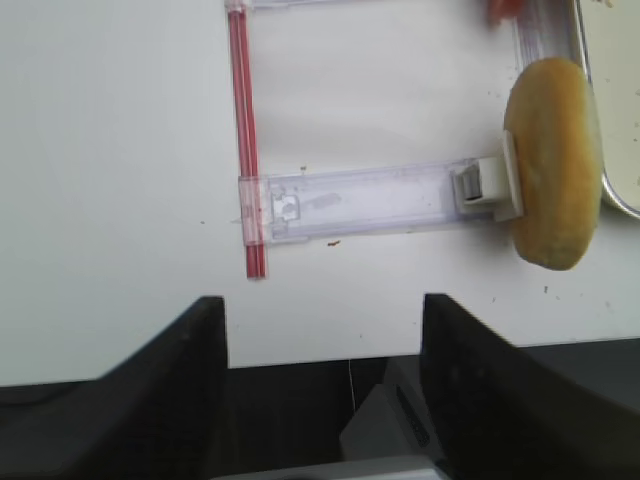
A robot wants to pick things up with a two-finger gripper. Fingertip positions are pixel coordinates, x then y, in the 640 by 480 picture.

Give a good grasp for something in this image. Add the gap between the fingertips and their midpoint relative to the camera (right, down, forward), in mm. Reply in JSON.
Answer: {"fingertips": [[485, 134], [612, 198]], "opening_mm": 59, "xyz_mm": [96, -21, 209]}

